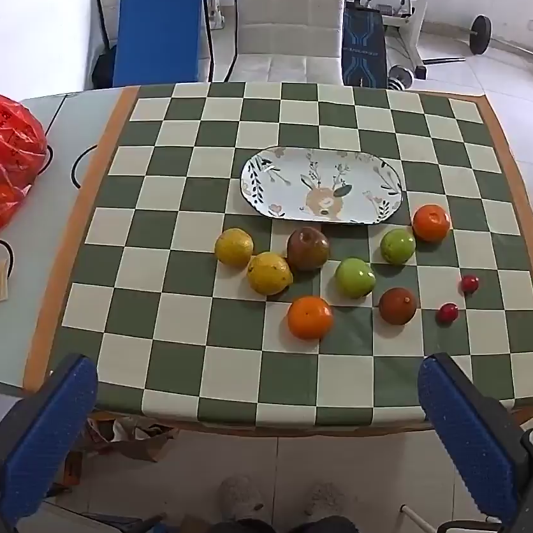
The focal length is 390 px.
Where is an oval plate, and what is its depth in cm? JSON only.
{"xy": [322, 185], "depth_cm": 65.7}
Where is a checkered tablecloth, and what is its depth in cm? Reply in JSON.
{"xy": [187, 190], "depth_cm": 66.7}
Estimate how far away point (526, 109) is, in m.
1.859
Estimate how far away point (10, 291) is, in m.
0.576
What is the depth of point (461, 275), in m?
0.572
